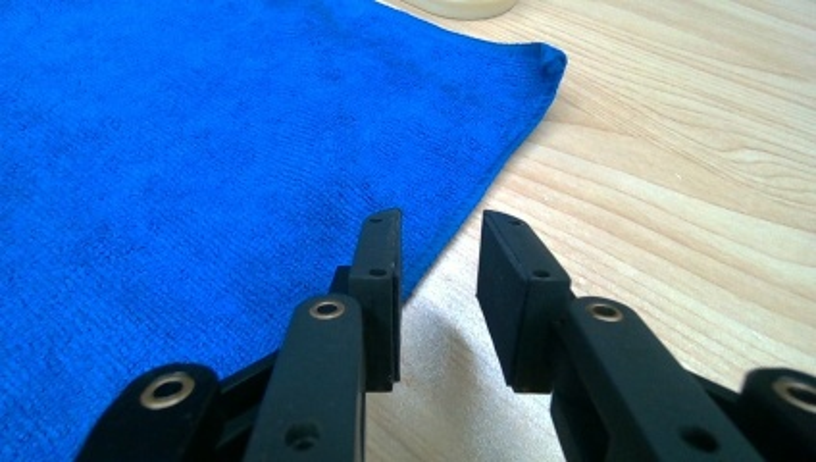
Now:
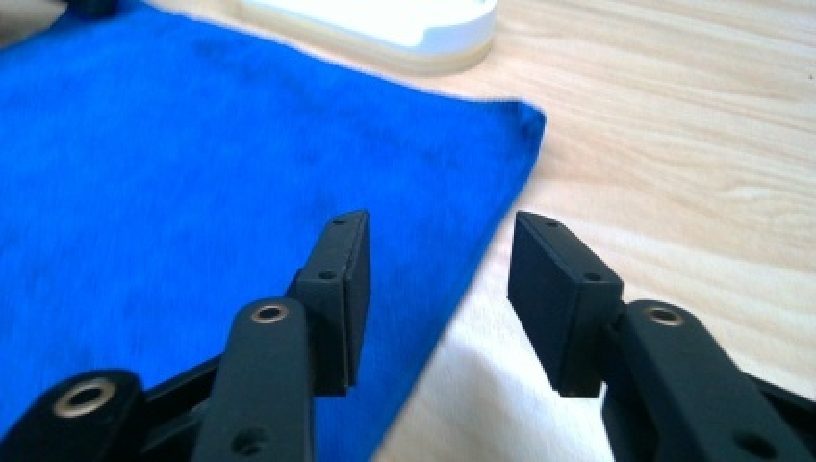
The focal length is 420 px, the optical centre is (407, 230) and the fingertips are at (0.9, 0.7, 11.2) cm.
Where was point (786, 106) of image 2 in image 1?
[796, 85]
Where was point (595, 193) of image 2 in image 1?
[605, 140]
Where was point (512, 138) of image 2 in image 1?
[530, 80]
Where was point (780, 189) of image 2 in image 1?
[780, 156]
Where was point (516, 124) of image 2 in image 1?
[537, 66]
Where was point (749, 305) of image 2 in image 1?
[737, 249]
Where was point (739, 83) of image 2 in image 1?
[755, 60]
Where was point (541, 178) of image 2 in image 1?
[554, 121]
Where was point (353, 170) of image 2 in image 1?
[373, 95]
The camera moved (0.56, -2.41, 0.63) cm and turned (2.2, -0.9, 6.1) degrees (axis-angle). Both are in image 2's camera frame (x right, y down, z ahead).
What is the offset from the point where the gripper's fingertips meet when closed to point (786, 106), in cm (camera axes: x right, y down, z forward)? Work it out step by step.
Match in image 1: (796, 85)
Lens distortion: small
With the camera's turn undone = (796, 85) rotated by (-2.2, 0.9, -6.1) degrees = (786, 60)
Parallax in y = 60 - 106 = -46 px
Pixels from centre = 60 - 230 = -170 px
Depth = (focal length * move down - pixels from centre * move ahead) / parallax = (420 * (-2.41) - (-170) * 0.63) / (-46) = (-1012.2 - (-107.1)) / (-46) = -905.1 / (-46) = 19.7 cm
Right of the camera ≈ 18.0 cm
Down from the camera ≈ -5.8 cm
From the fingertips = (right, down, depth) - fingertips = (18.0, -5.8, 19.7) - (0.9, 0.7, 11.2) = (17.1, -6.5, 8.5) cm
Is that point where the fingertips would close? no
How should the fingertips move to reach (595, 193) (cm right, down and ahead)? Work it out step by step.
Match in image 1: (605, 140)
Lens distortion: small
With the camera's turn undone = (605, 140) rotated by (-2.2, 0.9, -6.1) degrees = (602, 135)
Parallax in y = 135 - 193 = -58 px
Pixels from centre = 135 - 230 = -95 px
Depth = (focal length * move down - pixels from centre * move ahead) / parallax = (420 * (-2.41) - (-95) * 0.63) / (-58) = (-1012.2 - (-59.85)) / (-58) = -952.35 / (-58) = 16.4 cm
Right of the camera = (x - centre x) * depth / focal length = (595 - 407) * 16.4 / 420 = 7.3 cm
Down from the camera = (y - centre y) * depth / focal length = (193 - 230) * 16.4 / 420 = -1.4 cm
From the fingertips = (right, down, depth) - fingertips = (7.3, -1.4, 16.4) - (0.9, 0.7, 11.2) = (6.4, -2.1, 5.2) cm
Is that point where the fingertips would close? no
